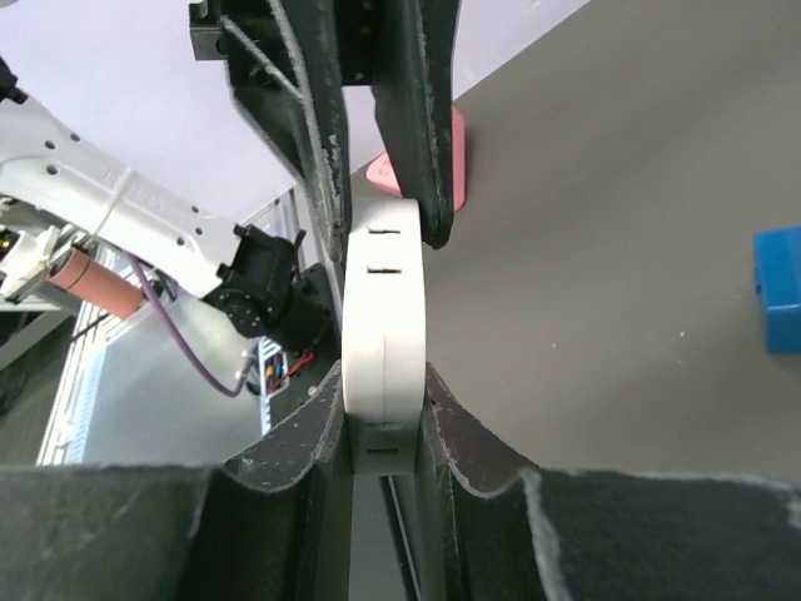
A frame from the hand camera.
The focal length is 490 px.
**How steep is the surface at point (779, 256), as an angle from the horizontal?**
0°

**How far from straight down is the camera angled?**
46°

